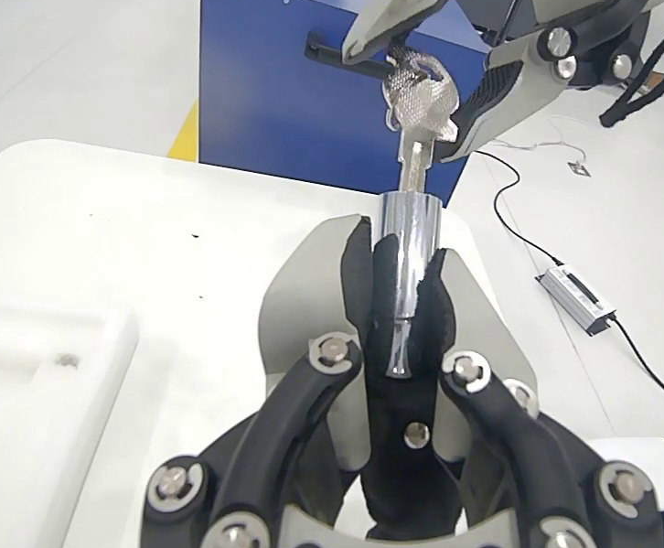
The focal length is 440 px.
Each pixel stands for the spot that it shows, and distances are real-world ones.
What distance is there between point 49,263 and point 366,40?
1.405ft

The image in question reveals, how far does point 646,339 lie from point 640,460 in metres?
1.021

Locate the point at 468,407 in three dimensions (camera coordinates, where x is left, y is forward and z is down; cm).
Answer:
(-2.4, 7.7, 2.4)

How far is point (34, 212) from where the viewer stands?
0.492 m

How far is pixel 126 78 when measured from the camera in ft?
6.318

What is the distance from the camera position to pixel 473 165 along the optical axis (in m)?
2.117

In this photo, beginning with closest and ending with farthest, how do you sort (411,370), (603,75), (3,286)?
(411,370), (603,75), (3,286)

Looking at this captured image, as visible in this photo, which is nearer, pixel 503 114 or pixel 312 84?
pixel 503 114

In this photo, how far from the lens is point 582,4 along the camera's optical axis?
126mm

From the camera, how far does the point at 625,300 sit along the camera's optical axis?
5.294ft

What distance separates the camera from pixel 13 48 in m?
1.905

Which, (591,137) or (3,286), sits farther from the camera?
(591,137)

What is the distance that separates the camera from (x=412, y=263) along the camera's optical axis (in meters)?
0.113

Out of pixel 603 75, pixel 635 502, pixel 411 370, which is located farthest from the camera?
pixel 603 75

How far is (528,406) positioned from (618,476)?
18mm

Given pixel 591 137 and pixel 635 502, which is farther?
pixel 591 137

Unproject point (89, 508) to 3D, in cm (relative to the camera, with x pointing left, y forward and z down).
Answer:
(16.0, 31.1, 15.4)

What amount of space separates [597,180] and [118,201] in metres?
2.572

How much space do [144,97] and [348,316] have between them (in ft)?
6.703

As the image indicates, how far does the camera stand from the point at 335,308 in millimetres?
97

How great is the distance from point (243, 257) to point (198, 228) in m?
0.067

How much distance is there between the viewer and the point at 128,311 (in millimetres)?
378

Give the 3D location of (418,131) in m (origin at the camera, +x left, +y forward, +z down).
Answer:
(-0.026, 0.128, -0.043)
